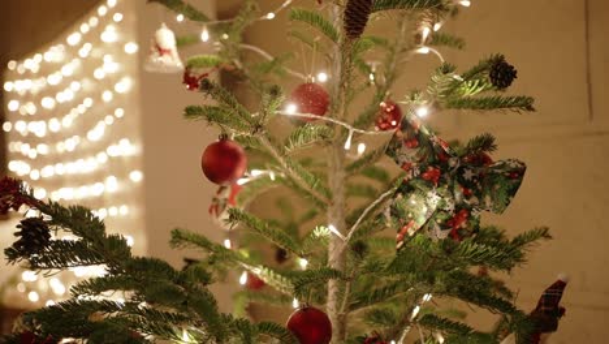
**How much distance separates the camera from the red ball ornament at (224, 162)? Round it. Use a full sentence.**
From where the picture was taken, the red ball ornament at (224, 162) is about 125 centimeters away.

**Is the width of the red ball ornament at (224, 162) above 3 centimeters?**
yes

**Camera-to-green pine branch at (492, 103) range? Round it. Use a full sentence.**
The camera is separated from the green pine branch at (492, 103) by 122 centimeters.

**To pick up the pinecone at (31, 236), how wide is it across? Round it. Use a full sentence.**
The breadth of the pinecone at (31, 236) is about 4 centimeters.

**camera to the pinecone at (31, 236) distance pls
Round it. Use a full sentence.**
The distance between the camera and the pinecone at (31, 236) comes out to 103 centimeters.

